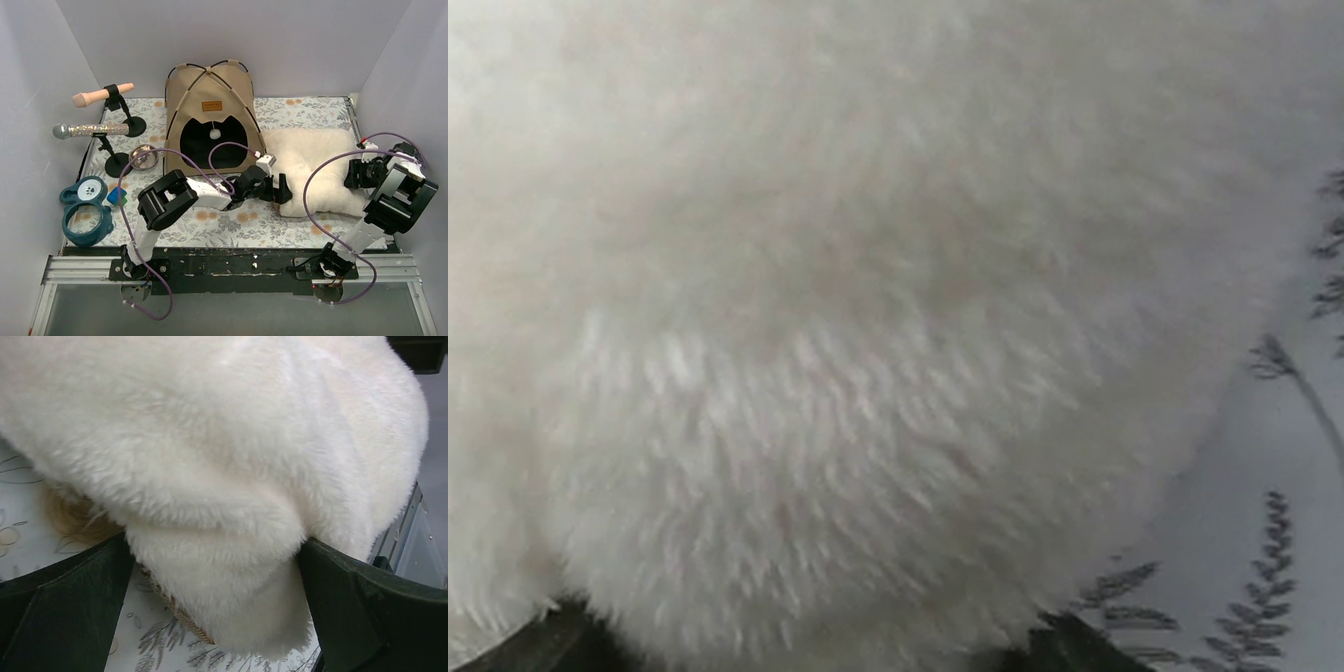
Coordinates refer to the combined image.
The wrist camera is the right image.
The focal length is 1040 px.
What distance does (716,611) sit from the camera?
0.442 feet

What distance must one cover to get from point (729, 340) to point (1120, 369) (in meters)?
0.057

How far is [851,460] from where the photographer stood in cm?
13.2

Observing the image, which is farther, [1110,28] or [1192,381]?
[1192,381]

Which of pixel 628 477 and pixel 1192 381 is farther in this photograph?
pixel 1192 381

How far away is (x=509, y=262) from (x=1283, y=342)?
0.110 meters

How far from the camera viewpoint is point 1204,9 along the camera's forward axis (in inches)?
5.43

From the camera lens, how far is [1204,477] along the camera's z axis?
16.2 centimetres

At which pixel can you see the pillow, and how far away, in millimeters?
(793, 477), 131 millimeters

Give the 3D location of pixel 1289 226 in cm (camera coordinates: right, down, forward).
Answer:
(5.5, -1.5, 15.2)

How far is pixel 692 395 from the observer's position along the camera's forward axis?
13.1cm

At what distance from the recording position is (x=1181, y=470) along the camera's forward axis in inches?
6.29

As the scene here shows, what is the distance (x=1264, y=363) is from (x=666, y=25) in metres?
0.096

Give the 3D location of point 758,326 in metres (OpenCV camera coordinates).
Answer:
(-0.018, -0.001, 0.135)

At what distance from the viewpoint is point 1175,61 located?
0.139 meters

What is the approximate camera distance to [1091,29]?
0.135m
